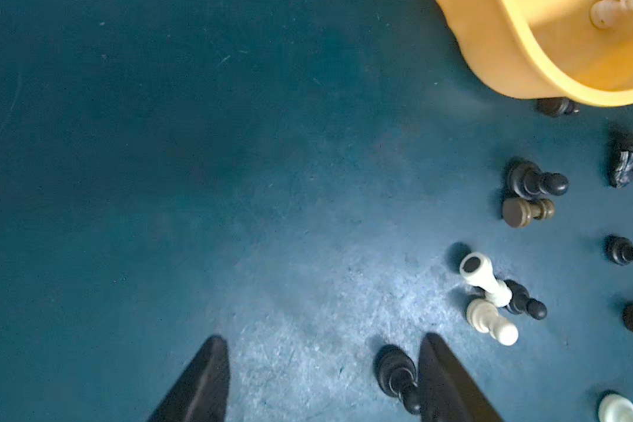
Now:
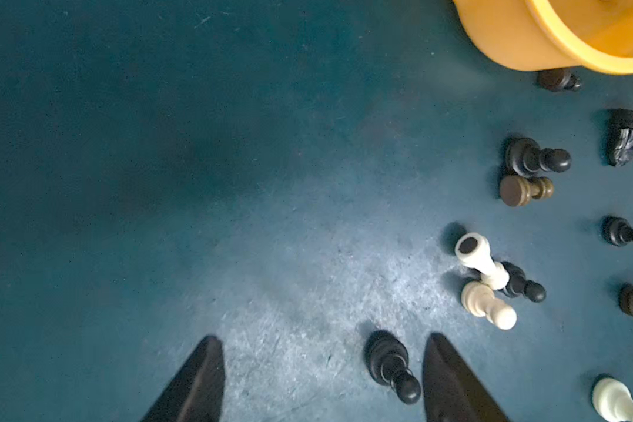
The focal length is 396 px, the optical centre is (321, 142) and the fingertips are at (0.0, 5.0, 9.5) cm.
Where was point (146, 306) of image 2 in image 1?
[173, 320]
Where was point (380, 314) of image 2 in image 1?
[389, 329]
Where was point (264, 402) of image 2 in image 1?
[280, 411]
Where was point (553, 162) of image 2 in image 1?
[551, 186]
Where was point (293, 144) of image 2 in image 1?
[306, 170]
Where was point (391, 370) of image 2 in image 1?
[399, 382]
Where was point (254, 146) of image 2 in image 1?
[270, 173]
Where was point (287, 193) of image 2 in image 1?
[300, 216]
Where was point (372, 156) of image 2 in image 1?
[380, 180]
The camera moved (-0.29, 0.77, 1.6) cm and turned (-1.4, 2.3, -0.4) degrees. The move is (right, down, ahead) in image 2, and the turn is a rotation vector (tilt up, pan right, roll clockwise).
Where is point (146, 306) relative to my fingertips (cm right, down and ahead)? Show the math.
Match in image 1: (173, 320)
Lens distortion: small
Corrected for the turn = (173, 320) rotated by (1.4, -2.3, 0.4) degrees = (155, 310)
Shift in x = 155 - 146 = 9 px, too small to triangulate
Depth by eye ≈ 17.4 cm
Right of the camera ≈ -7.7 cm
Down from the camera ≈ 6.8 cm
From the fingertips = (right, down, depth) - fingertips = (-7.7, 6.8, 17.4) - (0.0, 5.0, 9.5) = (-7.7, 1.8, 7.9) cm
Is that point where the fingertips would close? no
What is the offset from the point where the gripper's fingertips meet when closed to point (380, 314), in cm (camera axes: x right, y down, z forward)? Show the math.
Match in image 1: (389, 329)
Lens distortion: small
Corrected for the turn = (389, 329) rotated by (1.4, -2.3, 0.4) degrees = (371, 317)
Shift in x = 371 - 380 = -9 px, too small to triangulate
Depth by eye ≈ 19.7 cm
Right of the camera ≈ 2.9 cm
Down from the camera ≈ 8.0 cm
From the fingertips = (right, down, depth) - fingertips = (2.9, 8.0, 19.7) - (0.0, 5.0, 9.5) = (2.9, 3.0, 10.2) cm
Is that point where the fingertips would close? no
